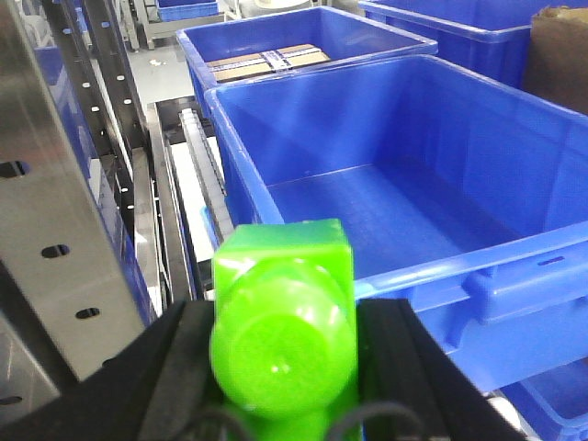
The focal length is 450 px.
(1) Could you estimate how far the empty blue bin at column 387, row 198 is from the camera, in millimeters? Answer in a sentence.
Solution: It's about 611mm away.
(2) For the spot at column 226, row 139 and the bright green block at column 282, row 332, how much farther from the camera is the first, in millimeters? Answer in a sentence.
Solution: The gap is 361mm.
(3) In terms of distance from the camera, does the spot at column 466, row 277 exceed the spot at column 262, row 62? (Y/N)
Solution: N.
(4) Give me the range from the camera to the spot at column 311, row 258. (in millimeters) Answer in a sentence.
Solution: Its depth is about 97mm.
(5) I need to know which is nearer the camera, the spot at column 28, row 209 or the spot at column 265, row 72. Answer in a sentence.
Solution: The spot at column 28, row 209 is closer.
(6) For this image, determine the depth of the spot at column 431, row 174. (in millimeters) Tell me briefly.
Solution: Estimated at 650mm.
